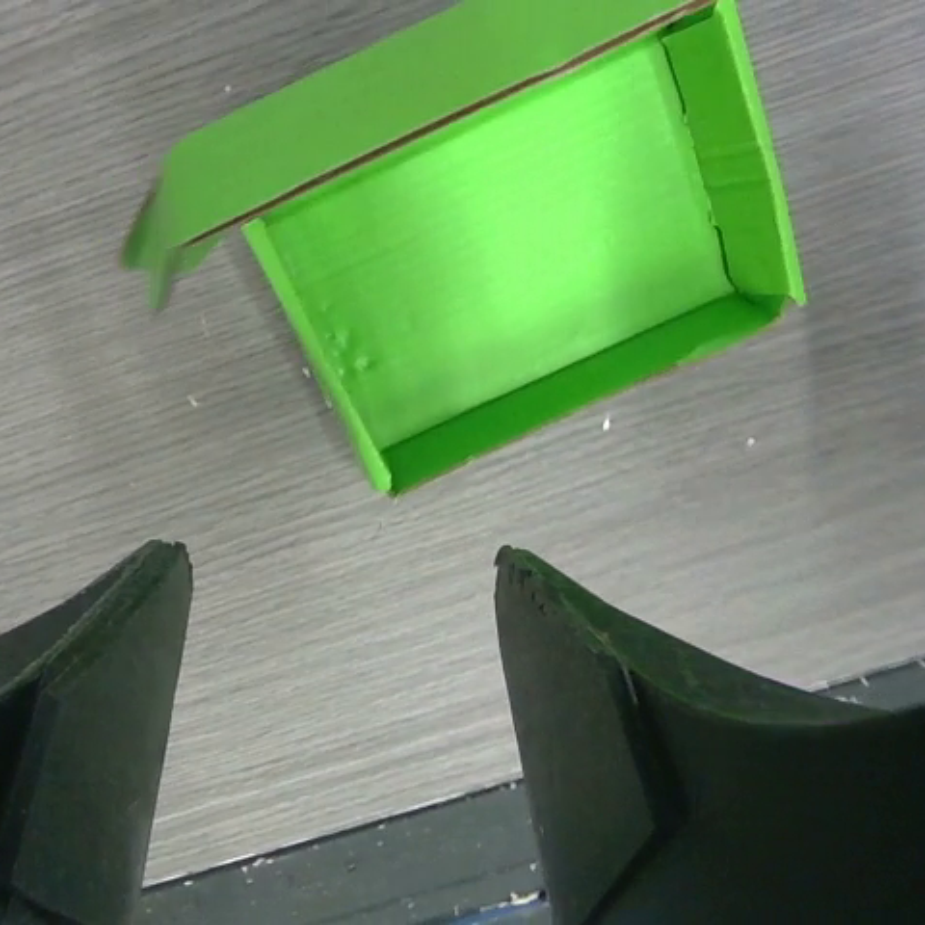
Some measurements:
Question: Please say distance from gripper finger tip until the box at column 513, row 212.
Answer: 4.7in

